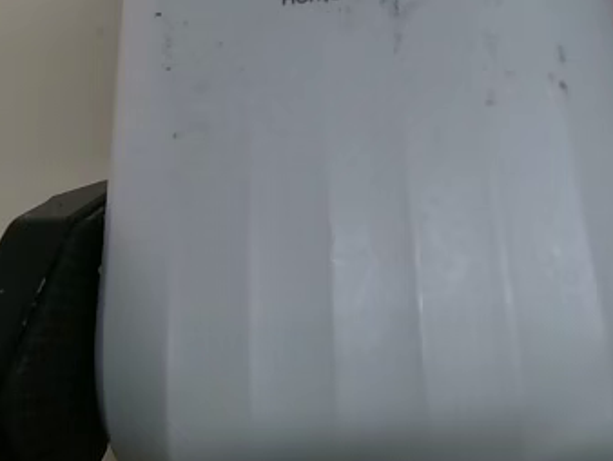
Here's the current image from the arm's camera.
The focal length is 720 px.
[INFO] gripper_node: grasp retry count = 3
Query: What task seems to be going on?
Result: Unclear from this close-up
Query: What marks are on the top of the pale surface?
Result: It has small dark scuffs and specks, along with a bit of cut-off dark lettering.
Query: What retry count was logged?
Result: The logged grasp retry count was 3.
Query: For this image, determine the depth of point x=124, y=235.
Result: about 7.2 cm
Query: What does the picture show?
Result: A close-up of a pale, ridged, scuffed surface fills most of the view, with a black part at the left edge and a beige background behind.
